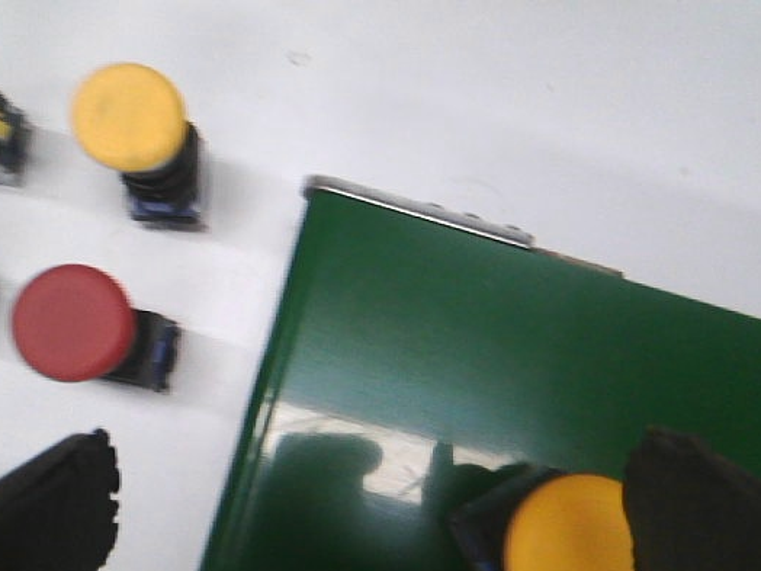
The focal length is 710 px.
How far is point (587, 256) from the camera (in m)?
0.32
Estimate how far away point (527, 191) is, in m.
0.32
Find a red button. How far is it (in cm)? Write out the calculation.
Position in the image: (73, 313)
Edge pixels: (19, 350), (125, 297)
Apparent span = sqrt((125 - 19)^2 + (350 - 297)^2) = 119 px
Physical span: about 3.6 cm
Distance = focal length * physical span / apparent span = 710 * 3.6 / 119 = 21.5 cm
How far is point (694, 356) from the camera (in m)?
0.24
